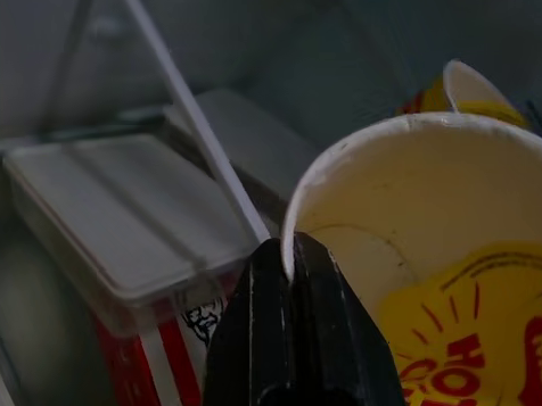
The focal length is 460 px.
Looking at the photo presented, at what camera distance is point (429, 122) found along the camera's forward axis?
0.103 m

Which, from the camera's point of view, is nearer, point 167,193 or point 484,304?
point 484,304

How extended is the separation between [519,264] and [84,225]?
287 millimetres

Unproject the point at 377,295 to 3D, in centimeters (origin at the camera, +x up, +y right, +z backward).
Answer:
(-3.0, 3.4, -15.5)

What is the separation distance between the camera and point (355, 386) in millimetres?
67

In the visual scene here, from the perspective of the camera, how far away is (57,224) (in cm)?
32.4

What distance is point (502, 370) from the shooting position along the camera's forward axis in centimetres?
12.9

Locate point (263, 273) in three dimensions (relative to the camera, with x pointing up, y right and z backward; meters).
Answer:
(-0.013, -0.002, -0.086)

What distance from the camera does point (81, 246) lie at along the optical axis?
12.27 inches

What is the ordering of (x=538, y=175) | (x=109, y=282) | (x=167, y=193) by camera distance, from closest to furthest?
(x=538, y=175) → (x=109, y=282) → (x=167, y=193)

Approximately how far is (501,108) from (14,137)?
14.81 inches

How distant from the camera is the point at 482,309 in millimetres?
135

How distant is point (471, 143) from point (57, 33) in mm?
291

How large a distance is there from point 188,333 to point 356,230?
25.2 centimetres

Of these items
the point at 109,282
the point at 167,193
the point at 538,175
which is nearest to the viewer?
the point at 538,175

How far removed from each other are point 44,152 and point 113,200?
0.302 feet

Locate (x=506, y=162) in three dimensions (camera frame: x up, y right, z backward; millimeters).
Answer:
(10, 55, -112)

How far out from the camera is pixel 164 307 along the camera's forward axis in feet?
1.021

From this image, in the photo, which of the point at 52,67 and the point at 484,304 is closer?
the point at 484,304

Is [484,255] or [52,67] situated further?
[52,67]

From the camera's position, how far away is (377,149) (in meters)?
0.110

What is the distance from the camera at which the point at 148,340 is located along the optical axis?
0.342m

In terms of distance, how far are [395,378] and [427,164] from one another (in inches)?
2.49
